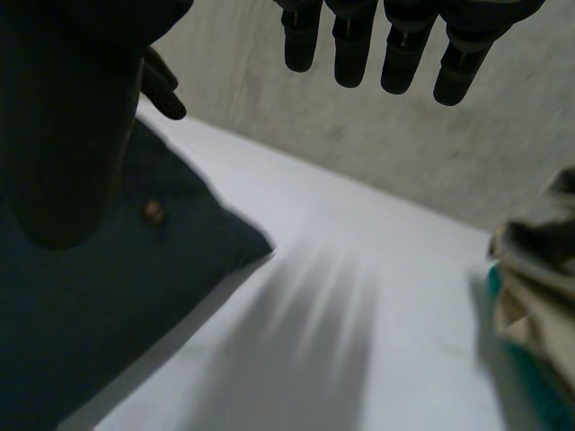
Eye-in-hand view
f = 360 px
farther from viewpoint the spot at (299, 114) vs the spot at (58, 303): the spot at (299, 114)
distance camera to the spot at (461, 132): 57.9 cm
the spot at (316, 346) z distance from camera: 24.7 cm
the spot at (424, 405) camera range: 22.7 cm
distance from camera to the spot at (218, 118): 70.7 cm
